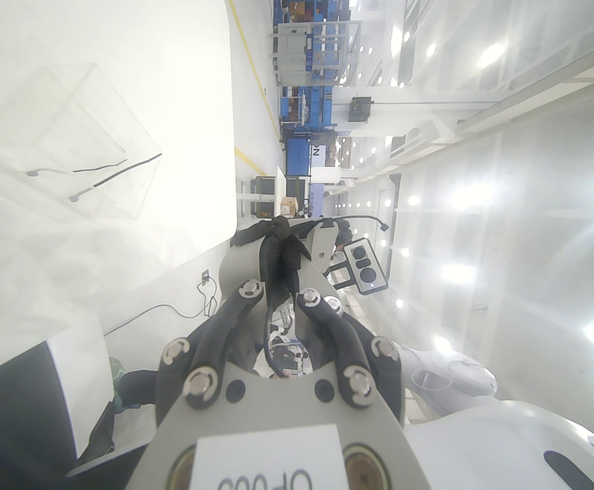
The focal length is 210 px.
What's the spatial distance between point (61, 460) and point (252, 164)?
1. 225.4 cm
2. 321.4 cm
2

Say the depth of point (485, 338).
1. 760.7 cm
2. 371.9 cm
2

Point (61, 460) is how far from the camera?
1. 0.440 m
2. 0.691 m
1

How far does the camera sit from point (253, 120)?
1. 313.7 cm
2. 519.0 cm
1

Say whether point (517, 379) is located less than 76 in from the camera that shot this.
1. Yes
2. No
2

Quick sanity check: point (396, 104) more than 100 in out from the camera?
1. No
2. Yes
2

